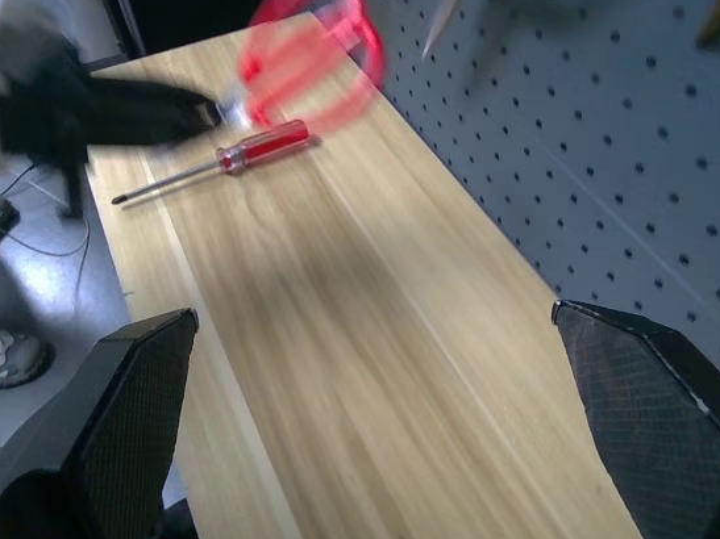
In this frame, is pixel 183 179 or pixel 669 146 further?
pixel 183 179

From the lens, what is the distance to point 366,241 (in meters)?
0.421

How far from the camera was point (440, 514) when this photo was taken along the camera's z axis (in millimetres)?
314

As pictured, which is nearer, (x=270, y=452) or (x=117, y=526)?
(x=117, y=526)

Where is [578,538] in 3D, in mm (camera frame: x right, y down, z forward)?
(131, 162, 312)

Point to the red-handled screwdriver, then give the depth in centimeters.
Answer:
(258, 147), 46.4 centimeters

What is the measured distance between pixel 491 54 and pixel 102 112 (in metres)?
0.250

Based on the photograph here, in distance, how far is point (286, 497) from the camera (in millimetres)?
312

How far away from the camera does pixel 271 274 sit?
401mm

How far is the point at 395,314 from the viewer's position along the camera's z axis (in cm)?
38.2

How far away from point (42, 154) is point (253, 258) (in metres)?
0.186

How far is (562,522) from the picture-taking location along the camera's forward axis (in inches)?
12.46

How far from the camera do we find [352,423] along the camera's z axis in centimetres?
33.8

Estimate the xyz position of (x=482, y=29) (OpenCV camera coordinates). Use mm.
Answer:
(82, -162, 355)

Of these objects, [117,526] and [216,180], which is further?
[216,180]

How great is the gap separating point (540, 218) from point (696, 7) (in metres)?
0.167

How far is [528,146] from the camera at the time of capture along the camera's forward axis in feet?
1.174

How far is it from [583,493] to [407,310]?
163 millimetres
